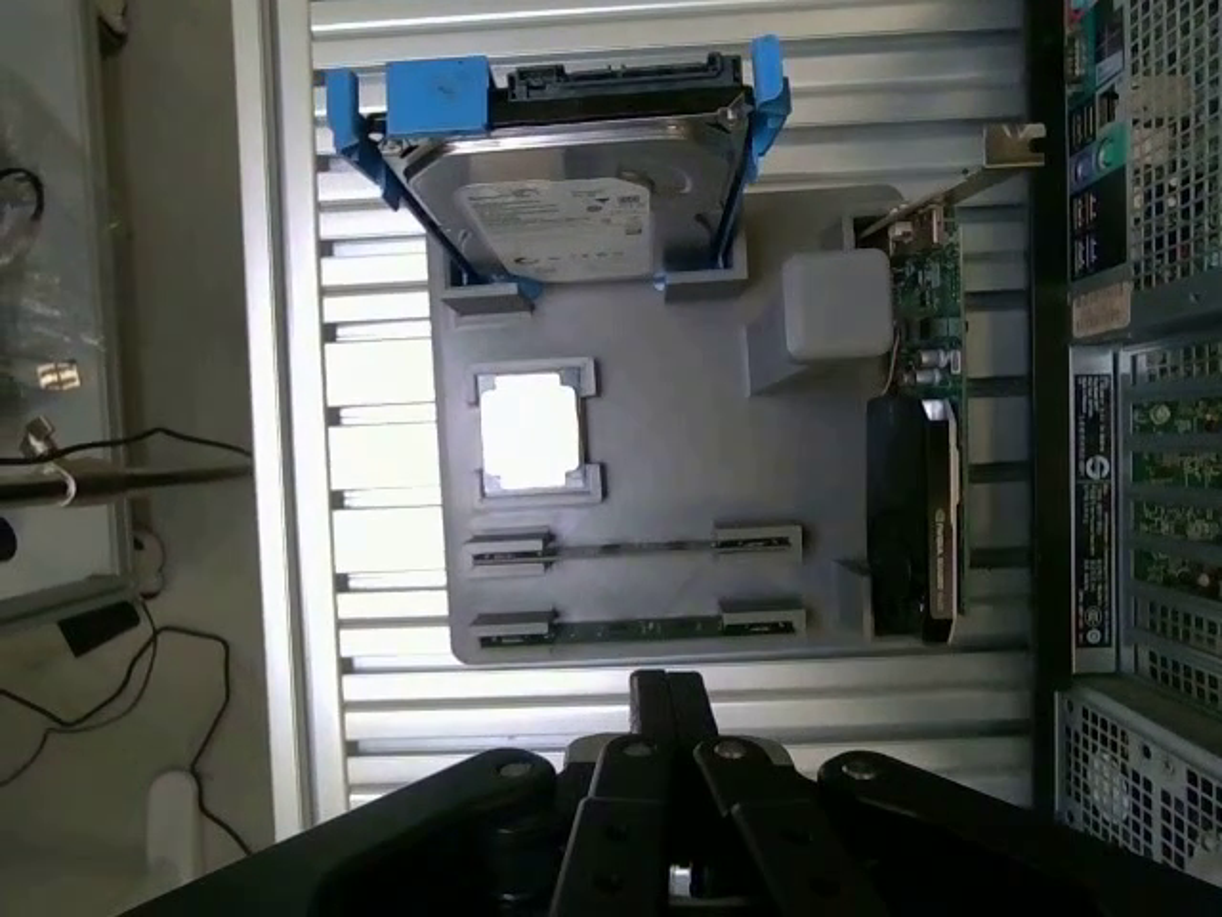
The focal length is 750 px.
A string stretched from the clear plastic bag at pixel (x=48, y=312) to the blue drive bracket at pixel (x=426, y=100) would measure 1186 millimetres.
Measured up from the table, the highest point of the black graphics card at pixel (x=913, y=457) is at 81 millimetres.
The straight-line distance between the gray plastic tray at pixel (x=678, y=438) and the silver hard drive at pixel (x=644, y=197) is 128 millimetres.
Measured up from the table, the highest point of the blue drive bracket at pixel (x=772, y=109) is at 167 millimetres.
